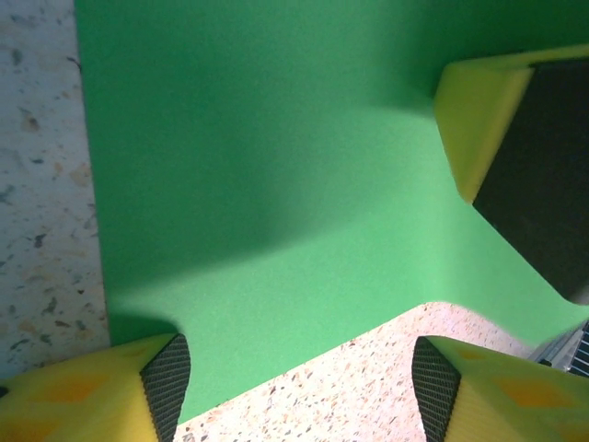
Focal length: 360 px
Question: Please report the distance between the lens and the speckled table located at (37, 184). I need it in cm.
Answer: 6.3 cm or so.

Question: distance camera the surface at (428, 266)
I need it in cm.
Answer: 16.5 cm.

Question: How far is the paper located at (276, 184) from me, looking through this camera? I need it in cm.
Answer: 9.5 cm, roughly.

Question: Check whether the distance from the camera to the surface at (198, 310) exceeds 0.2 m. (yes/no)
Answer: No.

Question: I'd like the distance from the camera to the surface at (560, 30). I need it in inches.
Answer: Its depth is about 5.2 in.

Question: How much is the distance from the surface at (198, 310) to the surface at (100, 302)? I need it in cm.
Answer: Looks like 2.4 cm.

